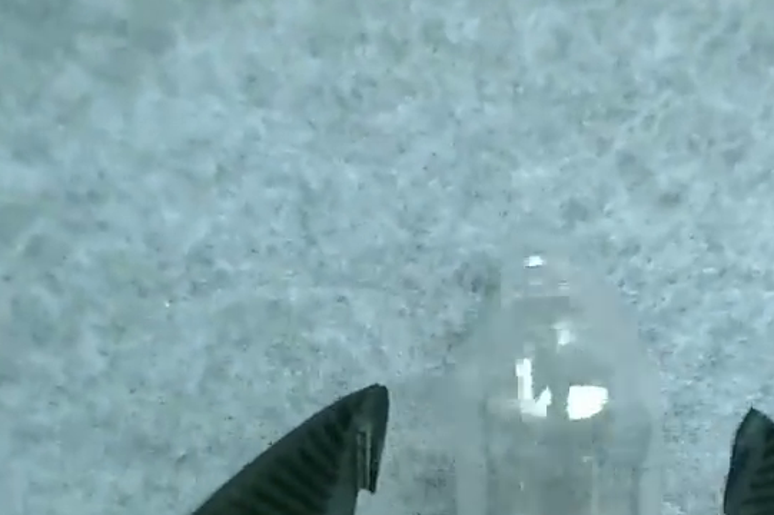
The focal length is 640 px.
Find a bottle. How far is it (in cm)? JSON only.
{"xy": [554, 391], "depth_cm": 14.6}
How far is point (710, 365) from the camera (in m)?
0.144
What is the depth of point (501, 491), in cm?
15.6
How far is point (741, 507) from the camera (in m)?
0.092
